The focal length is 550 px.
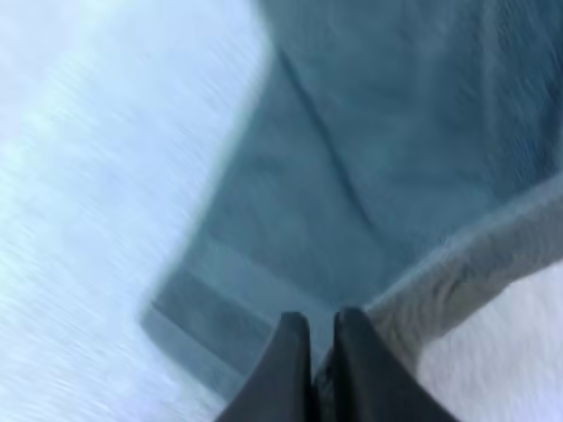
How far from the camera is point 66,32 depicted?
0.30 meters

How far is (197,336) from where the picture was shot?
0.752ft

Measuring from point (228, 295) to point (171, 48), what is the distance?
0.447 ft

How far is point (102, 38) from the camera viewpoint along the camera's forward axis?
29.5cm

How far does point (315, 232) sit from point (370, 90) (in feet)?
0.23

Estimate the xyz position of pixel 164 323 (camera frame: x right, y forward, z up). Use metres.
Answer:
(-0.049, 0.235, -0.048)

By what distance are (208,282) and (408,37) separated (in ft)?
0.46

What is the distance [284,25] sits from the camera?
0.27 meters

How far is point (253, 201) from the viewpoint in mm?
243

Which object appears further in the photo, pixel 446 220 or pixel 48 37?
pixel 48 37

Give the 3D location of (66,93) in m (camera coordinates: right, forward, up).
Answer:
(-0.112, 0.292, 0.061)

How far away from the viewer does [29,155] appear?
0.945 feet

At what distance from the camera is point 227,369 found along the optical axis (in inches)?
8.80

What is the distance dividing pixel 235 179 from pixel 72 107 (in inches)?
4.10

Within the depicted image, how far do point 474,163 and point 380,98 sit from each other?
0.167ft

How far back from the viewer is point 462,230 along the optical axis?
0.22m

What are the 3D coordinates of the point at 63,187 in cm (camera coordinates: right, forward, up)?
(-10.9, 28.1, 1.2)

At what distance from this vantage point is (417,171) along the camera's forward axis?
0.776 feet

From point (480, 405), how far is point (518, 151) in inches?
4.02
